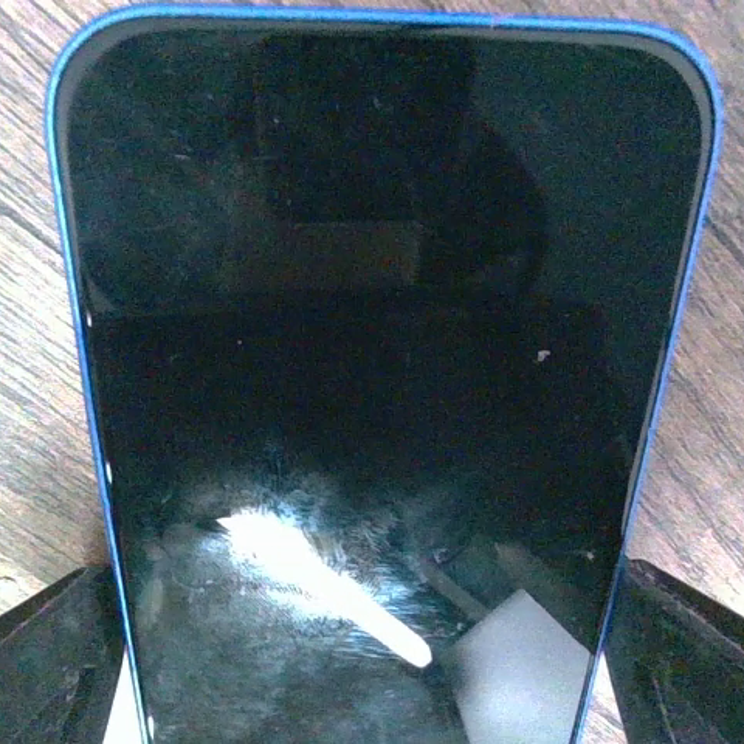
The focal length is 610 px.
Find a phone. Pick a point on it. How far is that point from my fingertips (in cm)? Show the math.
Where the fingertips would meet: at (362, 598), depth ~ 9.5 cm
Phone: at (380, 248), depth ~ 6.9 cm
Forward = object depth - fingertip depth = 6.9 - 9.5 = -2.6 cm
Right of the fingertips ~ 0.2 cm
Down from the fingertips ~ -4.9 cm
Distance = sqrt(forward**2 + right**2 + down**2) = sqrt((-2.6)**2 + 0.2**2 + (-4.9)**2) = 5.6 cm
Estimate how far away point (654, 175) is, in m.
0.07
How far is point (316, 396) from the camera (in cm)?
7.5
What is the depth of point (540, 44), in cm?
6.2
